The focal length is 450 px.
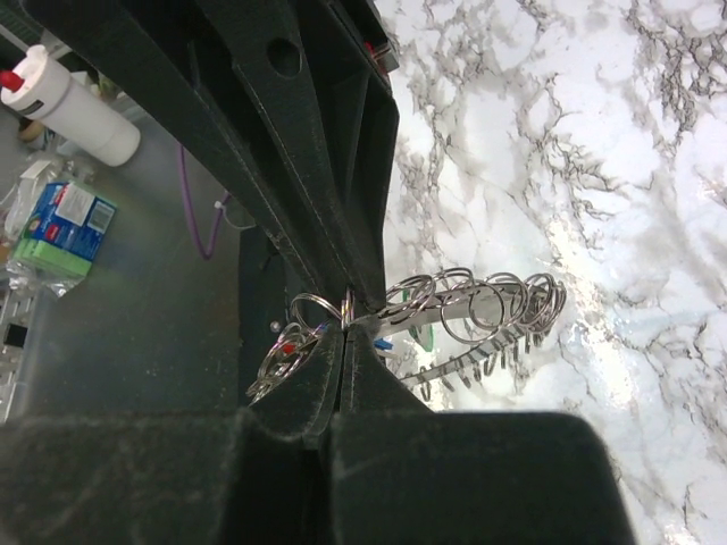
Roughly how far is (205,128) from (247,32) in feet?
0.10

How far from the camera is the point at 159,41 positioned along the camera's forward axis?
11.0 cm

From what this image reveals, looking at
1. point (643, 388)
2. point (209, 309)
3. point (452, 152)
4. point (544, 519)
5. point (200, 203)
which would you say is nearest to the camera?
point (544, 519)

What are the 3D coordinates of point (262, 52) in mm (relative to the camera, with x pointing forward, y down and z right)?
(110, -55, -26)

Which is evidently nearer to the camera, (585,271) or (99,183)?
(585,271)

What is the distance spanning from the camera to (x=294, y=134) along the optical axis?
122 millimetres

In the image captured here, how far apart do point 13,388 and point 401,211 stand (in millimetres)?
588

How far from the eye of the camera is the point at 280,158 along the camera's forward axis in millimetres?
139

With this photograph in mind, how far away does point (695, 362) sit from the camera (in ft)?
1.02

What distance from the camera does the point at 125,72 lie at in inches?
4.50

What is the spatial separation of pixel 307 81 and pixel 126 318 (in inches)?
21.68

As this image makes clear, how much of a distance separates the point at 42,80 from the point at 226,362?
0.45 m

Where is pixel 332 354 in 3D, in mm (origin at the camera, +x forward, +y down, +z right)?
(112, 20, -9)

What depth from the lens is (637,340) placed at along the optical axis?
331mm

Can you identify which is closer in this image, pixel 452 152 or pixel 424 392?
pixel 424 392

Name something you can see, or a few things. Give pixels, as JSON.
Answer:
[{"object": "ring", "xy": [316, 304]}]

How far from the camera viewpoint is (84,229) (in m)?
0.63

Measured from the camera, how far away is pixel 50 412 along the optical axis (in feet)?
1.84
